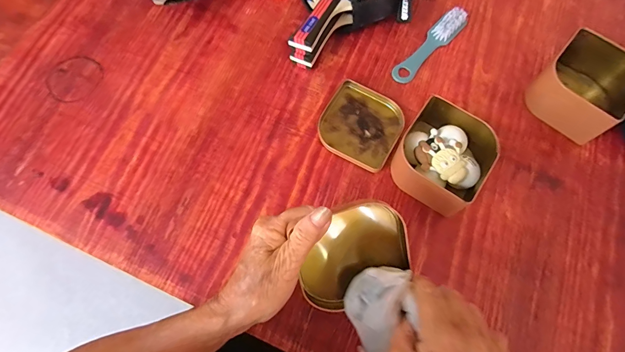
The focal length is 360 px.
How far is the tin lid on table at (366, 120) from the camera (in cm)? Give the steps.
Edges: (325, 106), (396, 142)
Physical span across the line of sight ≈ 10.2 cm
Span in the image = sqrt((396 - 325)^2 + (142 - 106)^2) = 80 px
Distance from the camera = focal length * physical span / span in the image = 360 * 10.2 / 80 = 45.9 cm
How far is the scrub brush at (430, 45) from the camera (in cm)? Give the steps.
Edges: (464, 9), (396, 81)
Physical span across the line of sight ≈ 13.9 cm
Span in the image = sqrt((464 - 396)^2 + (81 - 9)^2) = 99 px
Distance from the camera = focal length * physical span / span in the image = 360 * 13.9 / 99 = 50.5 cm
